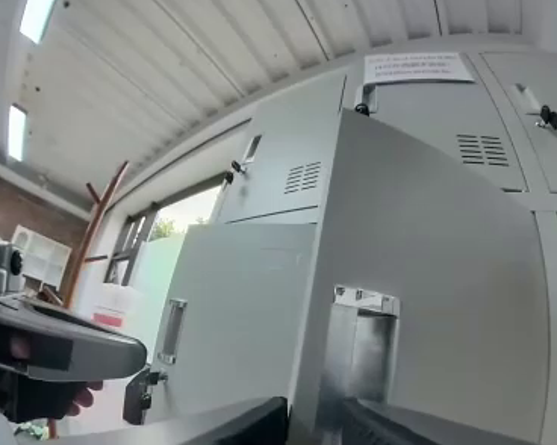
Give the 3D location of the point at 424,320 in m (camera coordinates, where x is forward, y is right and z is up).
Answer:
(0.111, 0.087, -0.055)

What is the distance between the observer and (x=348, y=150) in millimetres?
154

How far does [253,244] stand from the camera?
0.372 metres

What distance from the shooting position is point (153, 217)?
10.203 ft

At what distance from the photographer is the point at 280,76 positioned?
1.723 m

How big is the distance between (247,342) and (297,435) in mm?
226

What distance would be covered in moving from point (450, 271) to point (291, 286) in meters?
0.221

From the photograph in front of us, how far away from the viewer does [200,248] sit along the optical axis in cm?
40.9

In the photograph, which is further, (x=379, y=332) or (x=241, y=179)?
(x=241, y=179)

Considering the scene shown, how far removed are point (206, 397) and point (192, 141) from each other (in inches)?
91.05

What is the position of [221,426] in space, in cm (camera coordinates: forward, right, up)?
(5.9, -2.3, -6.8)

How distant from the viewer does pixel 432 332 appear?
0.355ft

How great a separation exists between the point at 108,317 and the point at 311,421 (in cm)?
176.3

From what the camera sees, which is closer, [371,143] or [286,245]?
[371,143]

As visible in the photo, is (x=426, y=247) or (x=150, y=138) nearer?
(x=426, y=247)

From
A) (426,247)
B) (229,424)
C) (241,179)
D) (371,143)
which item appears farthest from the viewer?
(241,179)

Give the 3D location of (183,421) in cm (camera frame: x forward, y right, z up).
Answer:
(5.9, -3.7, -6.6)

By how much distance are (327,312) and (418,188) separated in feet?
0.358

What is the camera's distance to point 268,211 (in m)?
0.436

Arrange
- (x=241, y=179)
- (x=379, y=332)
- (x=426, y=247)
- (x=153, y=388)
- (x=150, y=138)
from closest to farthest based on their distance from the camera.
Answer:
(x=379, y=332)
(x=426, y=247)
(x=153, y=388)
(x=241, y=179)
(x=150, y=138)

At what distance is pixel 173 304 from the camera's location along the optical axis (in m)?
0.372

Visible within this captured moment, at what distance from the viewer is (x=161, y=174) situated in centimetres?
261.0
